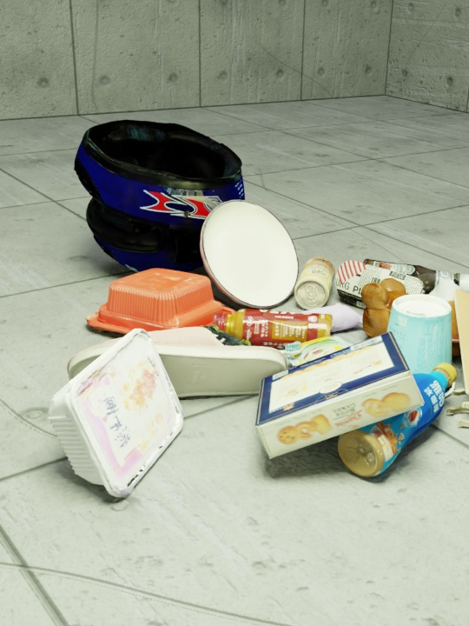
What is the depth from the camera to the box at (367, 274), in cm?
132.2
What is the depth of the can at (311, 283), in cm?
136.0
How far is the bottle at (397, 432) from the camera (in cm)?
95.8
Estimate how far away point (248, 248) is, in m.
1.317
